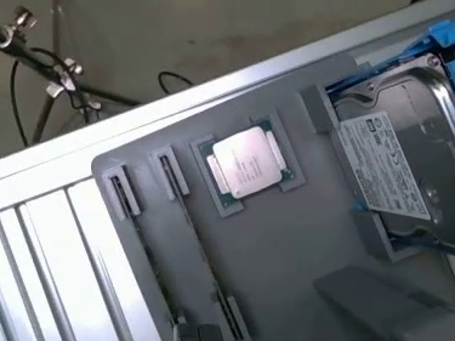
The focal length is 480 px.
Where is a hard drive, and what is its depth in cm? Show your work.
Position in the image: (405, 140)
Opposite edges: (378, 76), (452, 251)
Size in pixels = √((452 − 378)² + (251 − 76)²) = 190 px
Real size ≈ 9.8 cm
Depth = focal length × real size ÷ size in pixels = 480 × 9.8 ÷ 190 = 24.8 cm
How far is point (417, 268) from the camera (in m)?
0.34
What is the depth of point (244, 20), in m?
1.22
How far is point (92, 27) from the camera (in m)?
1.22
